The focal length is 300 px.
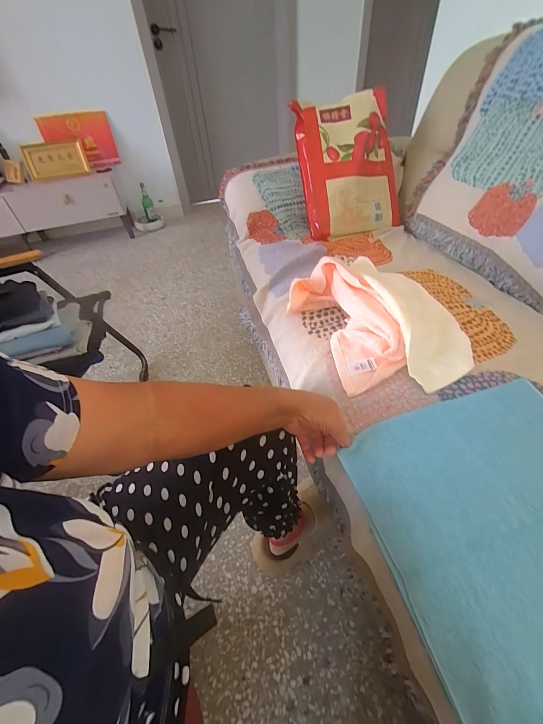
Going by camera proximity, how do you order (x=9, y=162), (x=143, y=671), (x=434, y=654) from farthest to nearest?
(x=9, y=162), (x=434, y=654), (x=143, y=671)

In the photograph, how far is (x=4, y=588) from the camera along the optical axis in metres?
0.180

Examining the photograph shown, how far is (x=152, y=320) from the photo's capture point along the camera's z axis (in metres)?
1.447

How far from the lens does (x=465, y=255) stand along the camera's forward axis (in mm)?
840

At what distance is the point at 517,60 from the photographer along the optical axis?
28.61 inches

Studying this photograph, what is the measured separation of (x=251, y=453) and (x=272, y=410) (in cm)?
8.7

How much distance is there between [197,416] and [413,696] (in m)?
0.452

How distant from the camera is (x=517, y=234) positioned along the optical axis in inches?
28.52

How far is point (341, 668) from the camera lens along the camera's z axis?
584 mm

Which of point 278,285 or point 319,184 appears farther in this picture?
point 319,184

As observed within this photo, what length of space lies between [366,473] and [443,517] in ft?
0.325

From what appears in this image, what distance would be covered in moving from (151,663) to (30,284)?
75.3 centimetres

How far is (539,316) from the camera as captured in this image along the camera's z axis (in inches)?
26.38

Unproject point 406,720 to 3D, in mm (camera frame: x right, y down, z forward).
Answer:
(239, 632, 534)

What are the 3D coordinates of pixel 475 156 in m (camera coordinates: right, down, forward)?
(0.553, -0.558, 0.822)

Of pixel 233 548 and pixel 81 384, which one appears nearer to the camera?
pixel 81 384

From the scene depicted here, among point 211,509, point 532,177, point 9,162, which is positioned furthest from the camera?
point 9,162

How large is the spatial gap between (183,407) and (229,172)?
1.024m

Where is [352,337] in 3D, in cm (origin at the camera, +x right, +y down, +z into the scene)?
(15.2, -4.6, 56.9)

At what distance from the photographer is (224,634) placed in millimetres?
631

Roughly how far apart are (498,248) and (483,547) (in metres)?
0.729

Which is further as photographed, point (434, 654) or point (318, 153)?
point (318, 153)

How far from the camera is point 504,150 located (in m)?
0.762
